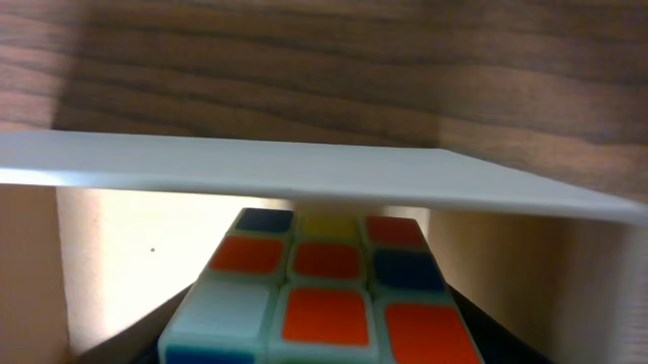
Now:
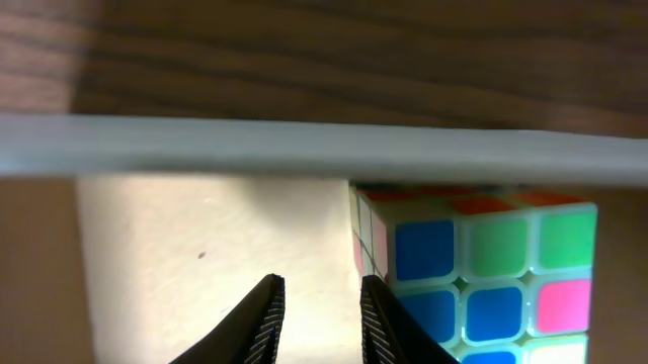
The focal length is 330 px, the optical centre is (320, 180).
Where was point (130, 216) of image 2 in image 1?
[99, 213]
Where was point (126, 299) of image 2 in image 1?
[92, 283]
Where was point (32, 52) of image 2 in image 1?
[35, 76]
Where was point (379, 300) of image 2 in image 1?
on the gripper
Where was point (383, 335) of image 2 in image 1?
on the gripper
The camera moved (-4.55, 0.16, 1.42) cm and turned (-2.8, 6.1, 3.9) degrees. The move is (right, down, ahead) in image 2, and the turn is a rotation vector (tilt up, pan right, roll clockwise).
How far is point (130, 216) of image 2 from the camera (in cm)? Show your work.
Same point in image 1: (99, 213)
Lens distortion: small
Without the rotation = (99, 213) rotated by (2.8, -6.1, -3.9) degrees = (48, 216)
Disparity in x = 48 - 130 = -82 px
Pixels from centre = 48 - 320 = -272 px
Depth = (focal length * move right - pixels from centre * move ahead) / disparity = (330 * (-4.55) - (-272) * 1.42) / (-82) = (-1501.5 - (-386.24)) / (-82) = -1115.26 / (-82) = 13.6 cm
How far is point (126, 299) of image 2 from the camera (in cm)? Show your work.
Same point in image 1: (92, 283)
Lens distortion: small
Without the rotation = (92, 283) rotated by (2.8, -6.1, -3.9) degrees = (48, 291)
Disparity in x = 48 - 126 = -78 px
Pixels from centre = 48 - 320 = -272 px
Depth = (focal length * move right - pixels from centre * move ahead) / disparity = (330 * (-4.55) - (-272) * 1.42) / (-78) = (-1501.5 - (-386.24)) / (-78) = -1115.26 / (-78) = 14.3 cm
